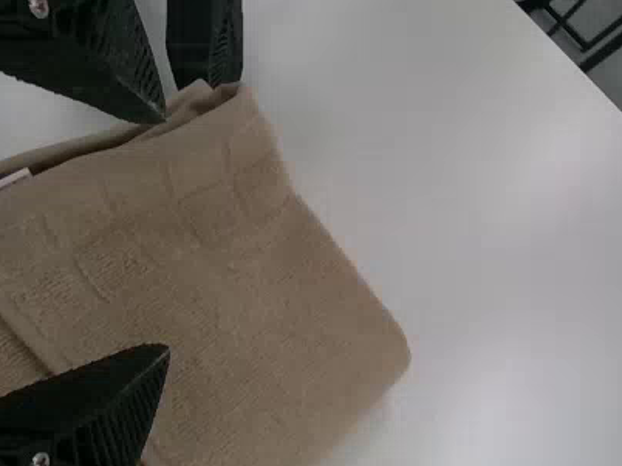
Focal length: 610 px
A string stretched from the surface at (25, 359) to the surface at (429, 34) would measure 46.8 cm.
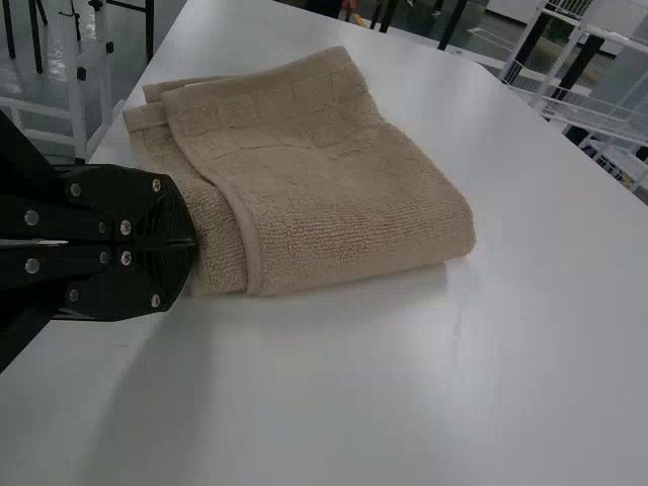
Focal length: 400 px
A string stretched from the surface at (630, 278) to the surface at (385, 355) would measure 27.4 cm.
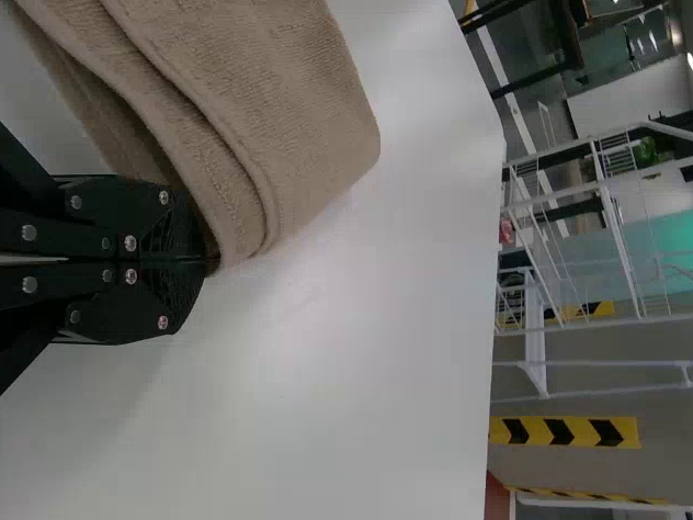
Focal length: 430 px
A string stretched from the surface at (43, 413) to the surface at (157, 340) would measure 5.0 cm.
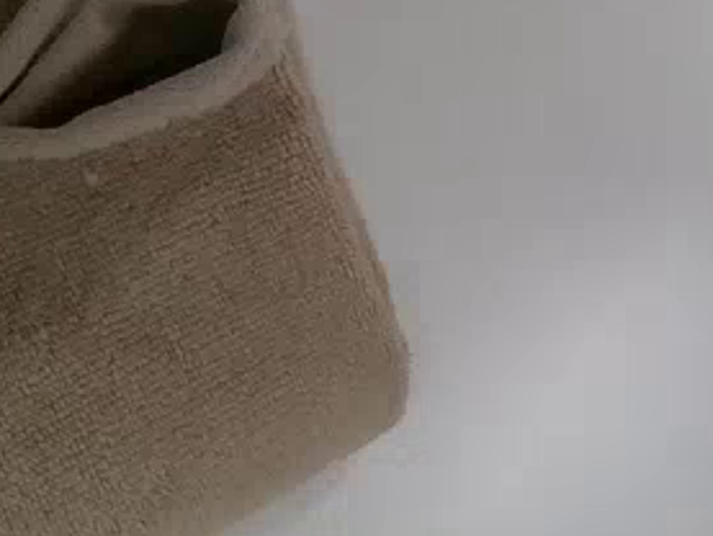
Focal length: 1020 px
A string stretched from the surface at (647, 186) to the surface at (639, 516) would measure 12.2 cm.
